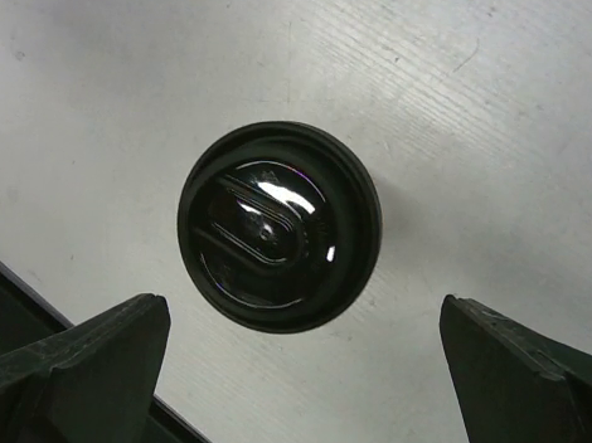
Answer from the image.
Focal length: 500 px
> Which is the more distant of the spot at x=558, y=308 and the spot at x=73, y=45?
The spot at x=73, y=45
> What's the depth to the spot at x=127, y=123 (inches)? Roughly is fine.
Approx. 13 inches
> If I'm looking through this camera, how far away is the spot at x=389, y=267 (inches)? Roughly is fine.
Approx. 11 inches
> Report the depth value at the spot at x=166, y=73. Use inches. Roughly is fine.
Approx. 12 inches
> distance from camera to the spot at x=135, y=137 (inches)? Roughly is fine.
Approx. 13 inches
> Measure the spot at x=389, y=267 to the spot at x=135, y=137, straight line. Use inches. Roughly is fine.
Approx. 7 inches
